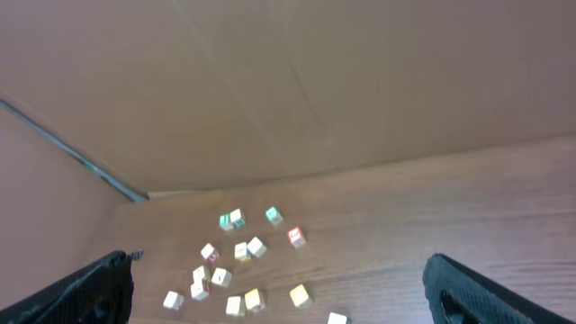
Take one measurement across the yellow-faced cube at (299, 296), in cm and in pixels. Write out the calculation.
Physical size ≈ 3.9 cm
Endpoints: (294, 288), (305, 306)
Apparent size = √((305 − 294)² + (306 − 288)²) = 21 px
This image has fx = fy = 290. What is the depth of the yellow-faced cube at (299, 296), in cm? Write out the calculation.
Distance = focal length × physical size ÷ apparent size = 290 × 3.9 ÷ 21 = 53.9 cm
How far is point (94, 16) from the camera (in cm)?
54.6
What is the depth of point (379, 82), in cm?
54.0
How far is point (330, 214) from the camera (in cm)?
68.4
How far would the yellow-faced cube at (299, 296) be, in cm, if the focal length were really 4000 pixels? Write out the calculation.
Distance = focal length × physical size ÷ apparent size = 4000 × 3.9 ÷ 21 = 742.9 cm
